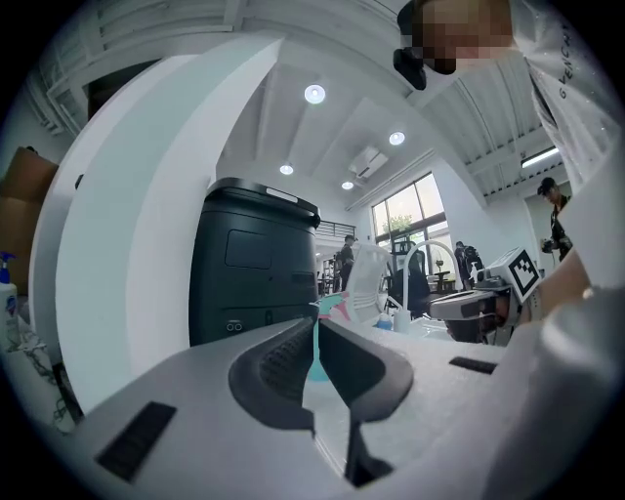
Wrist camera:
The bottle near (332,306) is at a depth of 31 cm.
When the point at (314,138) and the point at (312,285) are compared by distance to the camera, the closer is the point at (312,285).
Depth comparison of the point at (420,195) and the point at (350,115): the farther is the point at (420,195).
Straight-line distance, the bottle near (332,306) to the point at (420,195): 616 cm.
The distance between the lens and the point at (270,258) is 51 cm.
